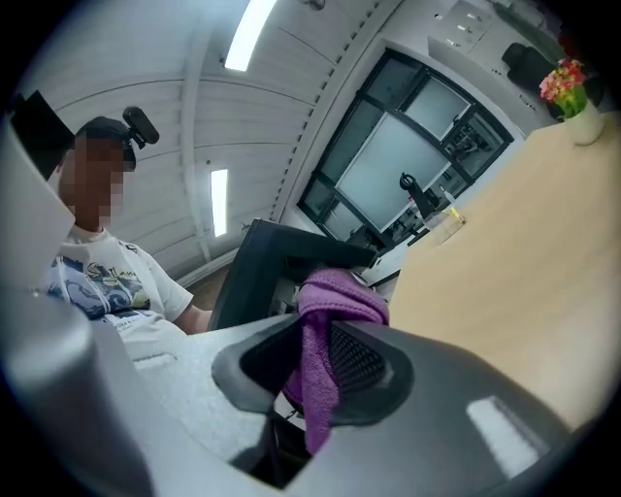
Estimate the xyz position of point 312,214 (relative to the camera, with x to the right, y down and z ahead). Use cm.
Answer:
(-4.1, -74.4, 331.1)

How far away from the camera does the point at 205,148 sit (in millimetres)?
1238

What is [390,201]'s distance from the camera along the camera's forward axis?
215.9 cm

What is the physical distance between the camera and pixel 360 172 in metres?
2.251

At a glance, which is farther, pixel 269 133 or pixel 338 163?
pixel 338 163

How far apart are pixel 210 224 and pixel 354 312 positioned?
111.58 inches

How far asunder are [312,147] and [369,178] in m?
1.062

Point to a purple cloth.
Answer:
(322,333)

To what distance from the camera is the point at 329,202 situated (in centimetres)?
283.2

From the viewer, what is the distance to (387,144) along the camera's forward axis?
1802mm

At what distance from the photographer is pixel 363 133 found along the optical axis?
6.480ft

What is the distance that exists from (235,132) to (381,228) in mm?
2581

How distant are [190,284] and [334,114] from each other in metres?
3.869

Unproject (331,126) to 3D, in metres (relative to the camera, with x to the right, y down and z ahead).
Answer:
(0.270, -1.954, 2.010)

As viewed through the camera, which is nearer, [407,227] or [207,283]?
[407,227]

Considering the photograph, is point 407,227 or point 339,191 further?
point 339,191

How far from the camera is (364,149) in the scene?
6.683 ft

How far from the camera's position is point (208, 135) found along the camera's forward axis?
114.9cm
